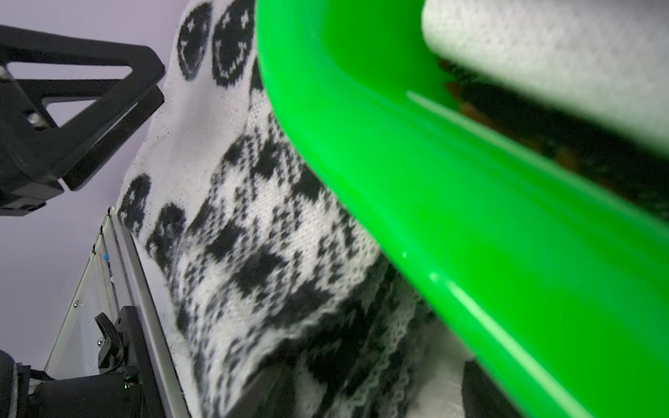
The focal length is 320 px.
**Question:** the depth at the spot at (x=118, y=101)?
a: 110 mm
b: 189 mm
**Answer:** b

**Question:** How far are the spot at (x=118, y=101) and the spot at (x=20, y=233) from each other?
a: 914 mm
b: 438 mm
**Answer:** b

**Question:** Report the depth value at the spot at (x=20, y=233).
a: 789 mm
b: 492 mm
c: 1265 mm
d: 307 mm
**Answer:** b

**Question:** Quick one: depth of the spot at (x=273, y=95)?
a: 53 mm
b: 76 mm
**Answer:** b

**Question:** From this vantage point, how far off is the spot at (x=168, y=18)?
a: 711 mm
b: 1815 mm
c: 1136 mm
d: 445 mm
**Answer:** d

